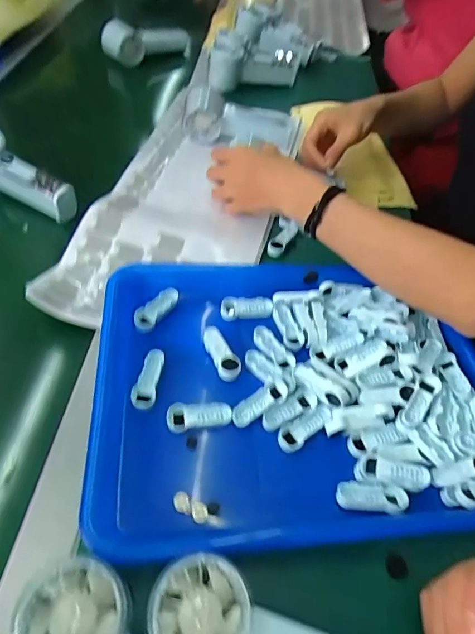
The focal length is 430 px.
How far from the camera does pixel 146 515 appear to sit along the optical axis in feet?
0.993

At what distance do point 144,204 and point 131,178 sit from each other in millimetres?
81

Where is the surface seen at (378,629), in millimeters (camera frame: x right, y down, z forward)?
(91, 202, 279)

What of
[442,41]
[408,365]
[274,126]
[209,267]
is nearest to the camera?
[408,365]

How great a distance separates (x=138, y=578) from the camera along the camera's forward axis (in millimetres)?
284

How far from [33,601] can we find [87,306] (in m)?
0.242

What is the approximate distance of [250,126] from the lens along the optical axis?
586 millimetres

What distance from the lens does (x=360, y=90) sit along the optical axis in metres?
0.950

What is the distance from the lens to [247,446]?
339 mm

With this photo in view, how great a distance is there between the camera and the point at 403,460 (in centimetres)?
33.3

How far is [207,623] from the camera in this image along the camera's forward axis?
0.236 meters

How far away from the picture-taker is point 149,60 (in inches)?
29.74

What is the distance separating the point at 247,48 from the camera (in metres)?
0.669

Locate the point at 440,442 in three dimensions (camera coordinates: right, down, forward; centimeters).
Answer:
(15.9, 9.8, 33.8)

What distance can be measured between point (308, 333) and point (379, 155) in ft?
1.199

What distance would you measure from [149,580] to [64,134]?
1205mm

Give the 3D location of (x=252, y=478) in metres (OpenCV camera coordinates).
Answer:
(0.011, 0.122, 0.327)

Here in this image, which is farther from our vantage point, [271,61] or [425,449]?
[271,61]

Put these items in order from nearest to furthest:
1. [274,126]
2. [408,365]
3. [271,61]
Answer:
[408,365]
[274,126]
[271,61]

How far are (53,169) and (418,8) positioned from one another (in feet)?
3.465

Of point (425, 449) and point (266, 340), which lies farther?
point (266, 340)

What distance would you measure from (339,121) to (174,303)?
32.5cm

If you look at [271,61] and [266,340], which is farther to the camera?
[271,61]
